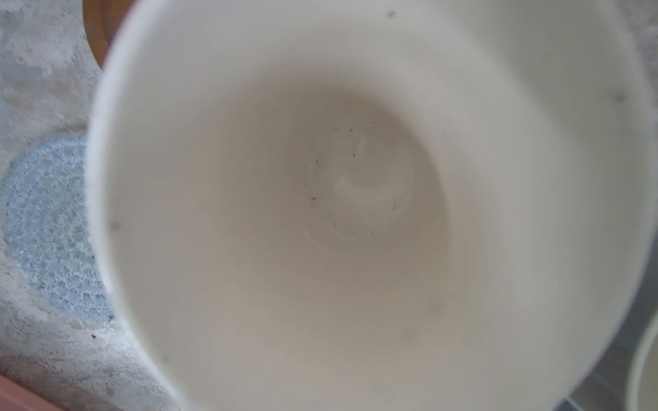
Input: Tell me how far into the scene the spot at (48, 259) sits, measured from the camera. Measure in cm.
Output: The spot at (48, 259) sits about 19.0 centimetres away.
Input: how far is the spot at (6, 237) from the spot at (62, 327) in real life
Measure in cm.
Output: They're about 6.0 centimetres apart.
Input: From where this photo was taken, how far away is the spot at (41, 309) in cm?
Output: 19.8 centimetres, roughly.
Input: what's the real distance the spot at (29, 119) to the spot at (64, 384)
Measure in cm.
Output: It comes to 15.8 centimetres.
